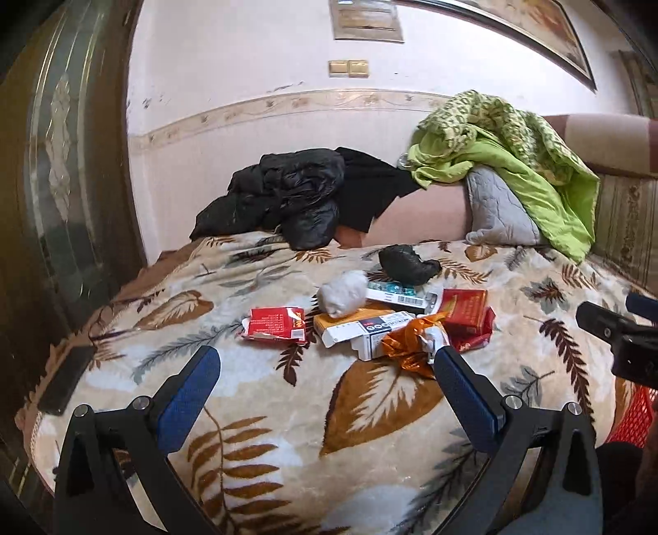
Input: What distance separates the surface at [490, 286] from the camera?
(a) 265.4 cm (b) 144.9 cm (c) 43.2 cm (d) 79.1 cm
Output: c
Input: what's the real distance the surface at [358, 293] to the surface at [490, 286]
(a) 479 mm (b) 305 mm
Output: b
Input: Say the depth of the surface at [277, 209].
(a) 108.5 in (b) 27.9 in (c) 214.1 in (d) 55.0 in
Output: b
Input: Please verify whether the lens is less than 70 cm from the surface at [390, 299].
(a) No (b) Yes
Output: b
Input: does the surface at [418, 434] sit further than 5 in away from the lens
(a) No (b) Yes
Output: b
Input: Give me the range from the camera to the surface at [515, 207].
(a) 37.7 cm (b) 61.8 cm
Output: b
